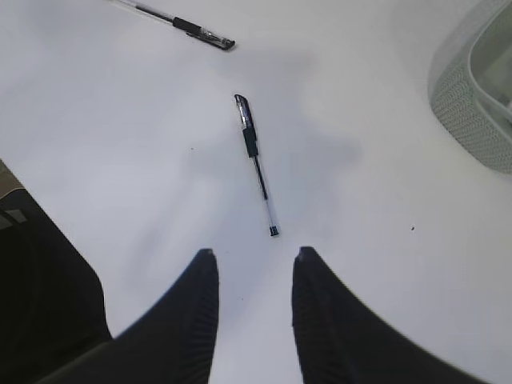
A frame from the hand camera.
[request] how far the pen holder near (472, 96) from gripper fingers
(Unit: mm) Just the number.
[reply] 320
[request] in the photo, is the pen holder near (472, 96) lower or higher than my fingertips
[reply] higher
